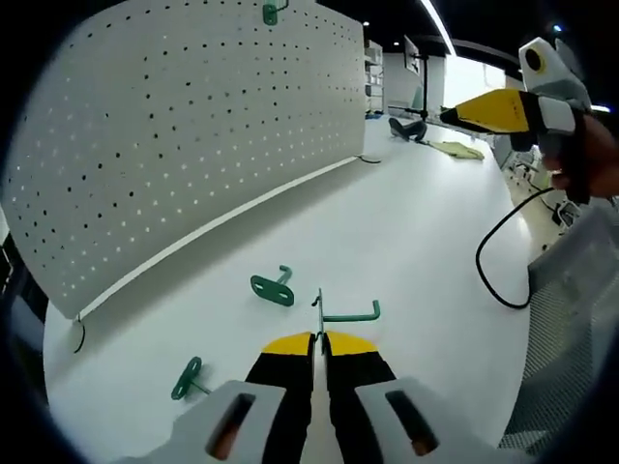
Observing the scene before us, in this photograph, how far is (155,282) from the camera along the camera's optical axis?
19.4 cm

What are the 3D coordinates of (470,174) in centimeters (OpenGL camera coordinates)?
(44.8, 17.9, -44.3)

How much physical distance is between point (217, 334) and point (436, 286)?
217 mm

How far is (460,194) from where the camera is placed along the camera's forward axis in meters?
0.338

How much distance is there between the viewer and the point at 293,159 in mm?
344

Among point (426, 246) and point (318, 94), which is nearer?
point (426, 246)

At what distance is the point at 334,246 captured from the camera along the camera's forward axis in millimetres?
237

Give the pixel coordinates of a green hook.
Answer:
(352,317)

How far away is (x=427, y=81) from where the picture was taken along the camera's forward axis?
1335mm

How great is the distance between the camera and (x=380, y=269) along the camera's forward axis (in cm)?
20.6

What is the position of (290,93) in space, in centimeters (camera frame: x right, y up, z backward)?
(-3.9, 23.1, -27.0)

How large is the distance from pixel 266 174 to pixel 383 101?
5115mm

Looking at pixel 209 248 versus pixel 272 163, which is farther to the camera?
pixel 272 163

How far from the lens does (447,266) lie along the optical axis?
0.199 metres

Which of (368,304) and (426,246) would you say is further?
(426,246)

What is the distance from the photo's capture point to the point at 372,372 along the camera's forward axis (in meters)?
0.065

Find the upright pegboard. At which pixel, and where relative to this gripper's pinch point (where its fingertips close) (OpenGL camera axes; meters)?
(193, 126), offset (-0.146, 0.186, -0.068)

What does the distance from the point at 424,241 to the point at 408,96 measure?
519.9 centimetres

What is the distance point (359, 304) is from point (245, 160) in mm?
244
